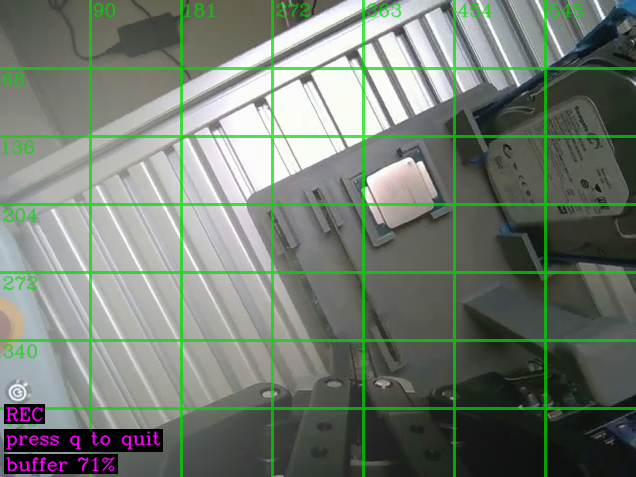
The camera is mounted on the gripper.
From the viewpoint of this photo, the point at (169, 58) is 45.3 in away.
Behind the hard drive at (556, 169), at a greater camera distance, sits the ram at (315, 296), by 3.4 in.
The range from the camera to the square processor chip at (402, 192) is 11.0 in.
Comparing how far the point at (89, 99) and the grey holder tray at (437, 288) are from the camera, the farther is the point at (89, 99).
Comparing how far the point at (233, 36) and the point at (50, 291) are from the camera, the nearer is the point at (50, 291).
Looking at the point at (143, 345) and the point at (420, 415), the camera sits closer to the point at (420, 415).
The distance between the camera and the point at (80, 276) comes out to 12.1 in.
